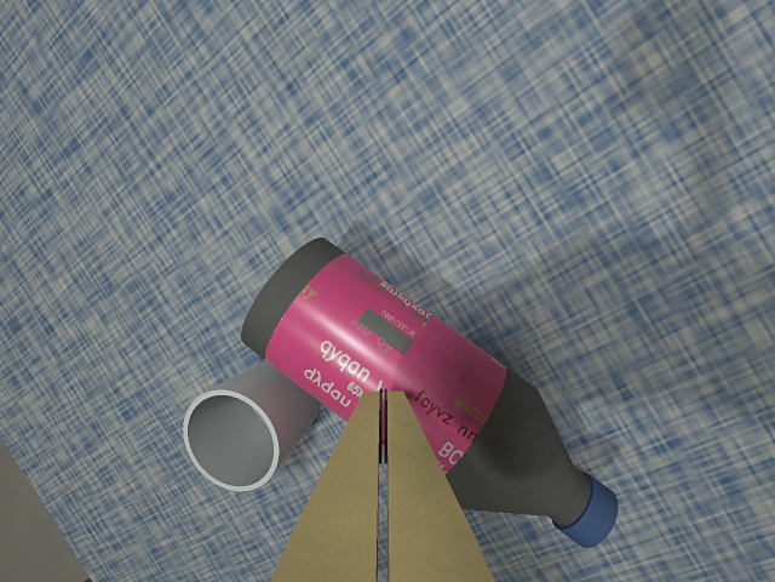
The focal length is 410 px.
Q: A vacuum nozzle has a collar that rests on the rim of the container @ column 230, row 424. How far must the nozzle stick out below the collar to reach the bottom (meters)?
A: 0.05 m.
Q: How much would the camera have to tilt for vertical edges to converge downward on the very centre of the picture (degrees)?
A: 17 degrees.
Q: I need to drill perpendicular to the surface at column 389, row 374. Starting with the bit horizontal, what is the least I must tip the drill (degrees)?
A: 70 degrees.
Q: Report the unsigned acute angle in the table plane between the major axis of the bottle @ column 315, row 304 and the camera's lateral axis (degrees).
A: 33 degrees.
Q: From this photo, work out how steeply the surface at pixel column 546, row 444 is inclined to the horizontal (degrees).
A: 58 degrees.
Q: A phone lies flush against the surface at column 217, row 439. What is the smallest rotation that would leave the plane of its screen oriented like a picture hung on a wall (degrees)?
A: 1 degree.
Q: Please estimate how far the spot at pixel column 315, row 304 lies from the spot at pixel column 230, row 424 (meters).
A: 0.12 m.
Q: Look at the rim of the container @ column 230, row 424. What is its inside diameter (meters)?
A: 0.05 m.
